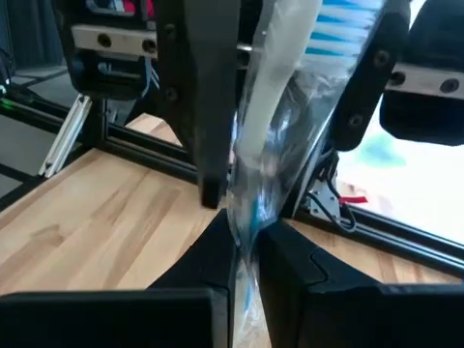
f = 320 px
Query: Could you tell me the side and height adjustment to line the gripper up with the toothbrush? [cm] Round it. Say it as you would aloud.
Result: Right: two centimetres, then up: six centimetres
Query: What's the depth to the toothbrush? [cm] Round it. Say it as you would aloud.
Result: Nine centimetres
